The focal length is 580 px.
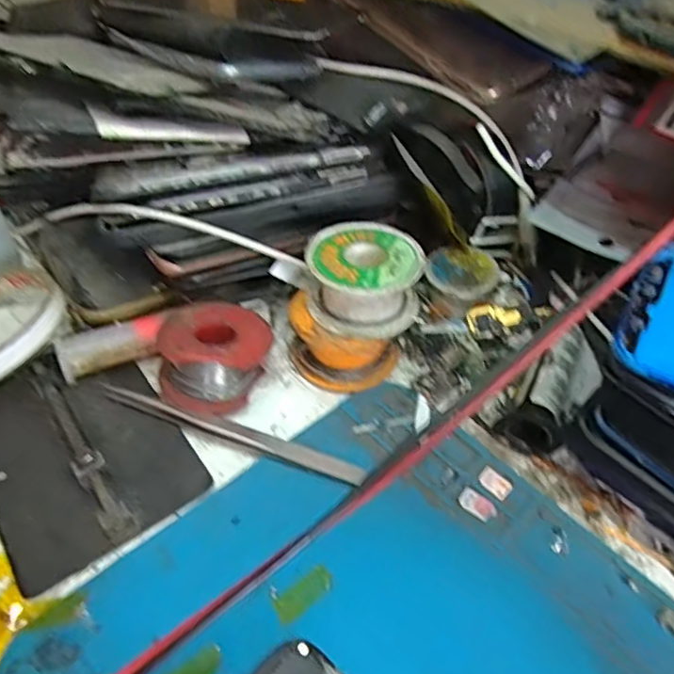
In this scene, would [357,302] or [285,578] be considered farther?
[357,302]

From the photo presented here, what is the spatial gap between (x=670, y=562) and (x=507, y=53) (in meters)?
0.255

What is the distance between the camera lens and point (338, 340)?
264mm

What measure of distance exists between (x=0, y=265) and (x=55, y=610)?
0.211m

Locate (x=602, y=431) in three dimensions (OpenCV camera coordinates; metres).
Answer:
(0.103, 0.037, 0.225)

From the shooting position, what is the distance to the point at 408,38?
1.091 ft

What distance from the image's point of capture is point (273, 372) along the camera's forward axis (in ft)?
0.955

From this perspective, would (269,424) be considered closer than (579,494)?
No

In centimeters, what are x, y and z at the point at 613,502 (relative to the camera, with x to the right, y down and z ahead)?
(11.5, 6.9, 24.3)

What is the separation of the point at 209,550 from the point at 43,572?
62 mm

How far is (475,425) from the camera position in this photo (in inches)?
10.63

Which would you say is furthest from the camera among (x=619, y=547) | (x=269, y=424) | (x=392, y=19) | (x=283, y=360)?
(x=392, y=19)

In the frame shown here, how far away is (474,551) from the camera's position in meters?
0.229

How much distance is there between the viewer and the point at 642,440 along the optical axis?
213mm

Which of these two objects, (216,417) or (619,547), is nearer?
(619,547)

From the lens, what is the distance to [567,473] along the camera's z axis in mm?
253

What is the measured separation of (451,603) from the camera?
0.217 metres

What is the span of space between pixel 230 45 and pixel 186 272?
0.120 metres

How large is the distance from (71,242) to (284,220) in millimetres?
121

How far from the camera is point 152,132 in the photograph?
295mm

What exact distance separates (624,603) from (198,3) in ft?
1.371

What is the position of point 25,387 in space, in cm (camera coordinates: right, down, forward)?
(-14.7, 2.4, 27.5)

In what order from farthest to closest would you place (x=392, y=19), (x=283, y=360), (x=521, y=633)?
(x=392, y=19)
(x=283, y=360)
(x=521, y=633)
